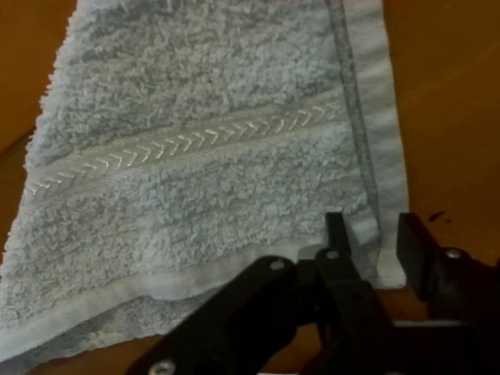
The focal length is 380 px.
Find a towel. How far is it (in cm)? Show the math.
Location: (188, 93)
Edge pixels: (24, 187), (406, 187)
Span in pixels = 406 − 24 = 382 px
Physical span ≈ 16.6 cm
Distance from the camera = focal length × physical span / span in pixels = 380 × 16.6 / 382 = 16.5 cm
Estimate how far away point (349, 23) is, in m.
0.15
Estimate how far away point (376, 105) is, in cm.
16.0
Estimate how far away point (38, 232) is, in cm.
16.7
